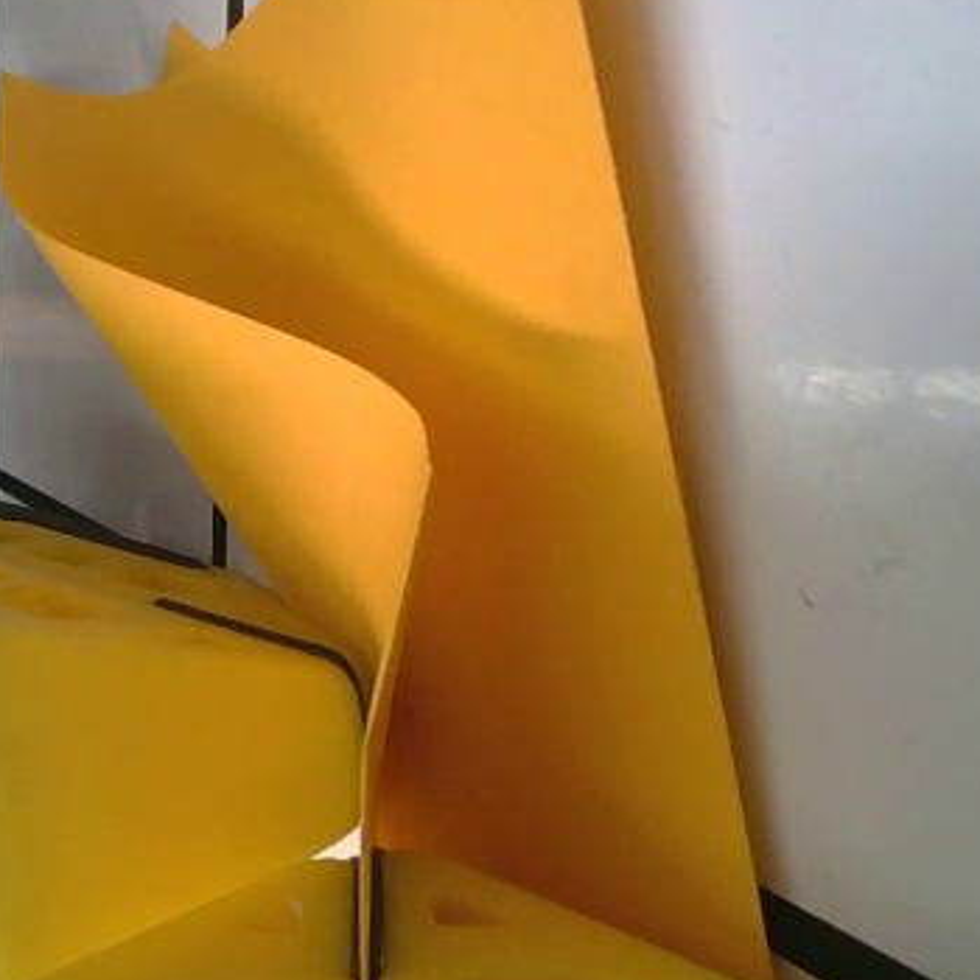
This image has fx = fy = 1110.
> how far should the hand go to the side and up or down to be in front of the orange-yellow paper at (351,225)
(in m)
left by 0.002 m, up by 0.050 m
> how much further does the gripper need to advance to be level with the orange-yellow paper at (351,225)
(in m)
roughly 0.038 m
